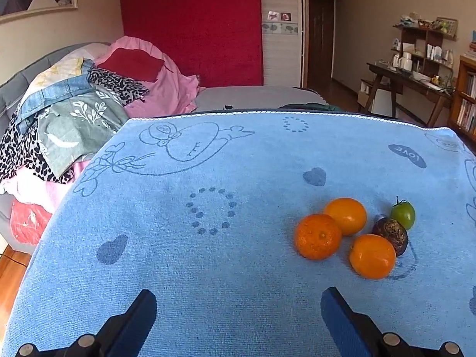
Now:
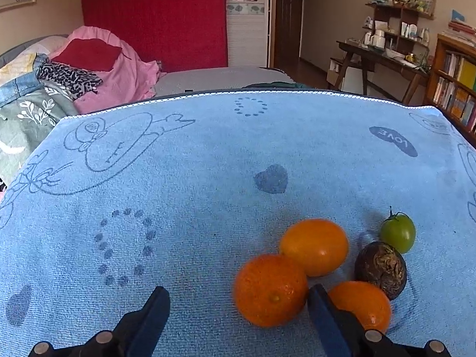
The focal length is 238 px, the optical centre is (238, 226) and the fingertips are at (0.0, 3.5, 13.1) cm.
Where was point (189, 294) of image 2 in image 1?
[263, 240]
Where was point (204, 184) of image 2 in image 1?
[268, 175]
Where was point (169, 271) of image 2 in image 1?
[248, 226]
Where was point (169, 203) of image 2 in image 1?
[244, 186]
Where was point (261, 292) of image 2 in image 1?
[314, 231]
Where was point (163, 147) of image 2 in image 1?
[233, 149]
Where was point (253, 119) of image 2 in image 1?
[298, 134]
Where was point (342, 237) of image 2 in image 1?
[363, 210]
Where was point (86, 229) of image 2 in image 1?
[178, 198]
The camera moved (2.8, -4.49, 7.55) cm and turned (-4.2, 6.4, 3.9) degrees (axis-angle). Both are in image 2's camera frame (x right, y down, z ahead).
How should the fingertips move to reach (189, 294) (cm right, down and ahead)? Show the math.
In image 1: (263, 240)
Lens distortion: small
Corrected for the turn = (263, 240) rotated by (4.2, -6.4, -3.9) degrees = (237, 222)
Parallax in y = 222 - 294 = -72 px
Pixels from centre = 222 - 226 = -4 px
Depth = (focal length · move down - pixels from centre · move ahead) / parallax = (238 · (-4.49) - (-4) · 7.55) / (-72) = (-1068.62 - (-30.2)) / (-72) = -1038.42 / (-72) = 14.4 cm
Right of the camera ≈ -3.1 cm
Down from the camera ≈ 4.3 cm
Offset = (right, down, depth) - fingertips = (-3.1, 4.3, 14.4) - (0.0, 3.5, 13.1) = (-3.1, 0.8, 1.3) cm
Between the fingers? maybe
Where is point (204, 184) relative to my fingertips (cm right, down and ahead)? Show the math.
In image 1: (268, 175)
Lens distortion: small
Corrected for the turn = (268, 175) rotated by (4.2, -6.4, -3.9) degrees = (237, 156)
Parallax in x = 237 - 204 = 33 px
Pixels from centre = 237 - 238 = -1 px
Depth = (focal length · move right - pixels from centre · move ahead) / parallax = (238 · 2.8 - (-1) · 7.55) / 33 = (666.4 - (-7.55)) / 33 = 673.95 / 33 = 20.4 cm
Right of the camera = (x - centre x) · depth / focal length = (204 - 238) · 20.4 / 238 = -2.9 cm
Down from the camera = (y - centre y) · depth / focal length = (184 - 226) · 20.4 / 238 = -3.6 cm
Offset = (right, down, depth) - fingertips = (-2.9, -3.6, 20.4) - (0.0, 3.5, 13.1) = (-2.9, -7.1, 7.3) cm
Between the fingers? no
